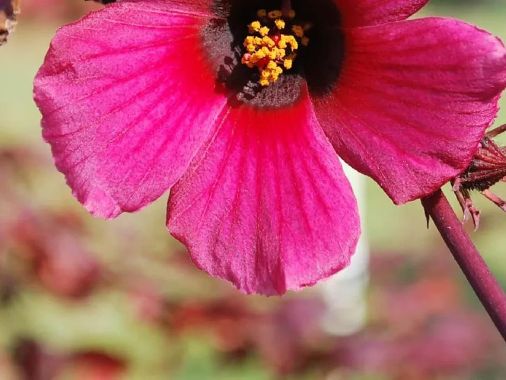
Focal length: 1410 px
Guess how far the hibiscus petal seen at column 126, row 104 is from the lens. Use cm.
About 24.7 centimeters.
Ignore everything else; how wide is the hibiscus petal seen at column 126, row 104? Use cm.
About 3.8 centimeters.
